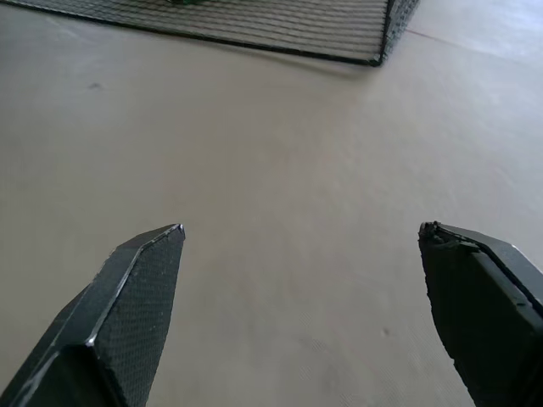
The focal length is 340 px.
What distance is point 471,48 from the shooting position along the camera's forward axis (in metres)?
0.242

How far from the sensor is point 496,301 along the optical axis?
2.57 inches

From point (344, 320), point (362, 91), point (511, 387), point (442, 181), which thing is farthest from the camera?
point (362, 91)

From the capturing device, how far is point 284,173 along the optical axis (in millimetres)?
169

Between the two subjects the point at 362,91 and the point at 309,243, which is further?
the point at 362,91

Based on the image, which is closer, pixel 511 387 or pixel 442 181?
pixel 511 387

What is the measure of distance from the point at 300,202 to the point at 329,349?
0.067 m

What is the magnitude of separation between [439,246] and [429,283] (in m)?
0.013

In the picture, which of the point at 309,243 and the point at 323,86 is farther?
the point at 323,86

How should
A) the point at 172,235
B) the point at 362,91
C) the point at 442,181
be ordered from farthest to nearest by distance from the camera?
the point at 362,91 → the point at 442,181 → the point at 172,235

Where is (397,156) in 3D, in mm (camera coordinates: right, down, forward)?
(68, -24, 174)

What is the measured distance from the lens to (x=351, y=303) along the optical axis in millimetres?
123

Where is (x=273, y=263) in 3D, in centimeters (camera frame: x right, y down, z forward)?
(0.3, 2.5, 13.6)

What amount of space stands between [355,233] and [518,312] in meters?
0.085

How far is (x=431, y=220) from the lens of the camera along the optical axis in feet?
0.481

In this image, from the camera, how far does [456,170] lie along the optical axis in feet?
0.546

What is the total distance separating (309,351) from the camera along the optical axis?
0.114 meters

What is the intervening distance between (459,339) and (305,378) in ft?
0.168

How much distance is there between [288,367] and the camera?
0.361 feet

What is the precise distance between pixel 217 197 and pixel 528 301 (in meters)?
0.123

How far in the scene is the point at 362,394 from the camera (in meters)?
0.103

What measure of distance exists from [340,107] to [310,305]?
0.420 ft

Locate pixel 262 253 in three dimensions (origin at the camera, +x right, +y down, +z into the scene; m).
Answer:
(-0.002, 0.021, 0.139)
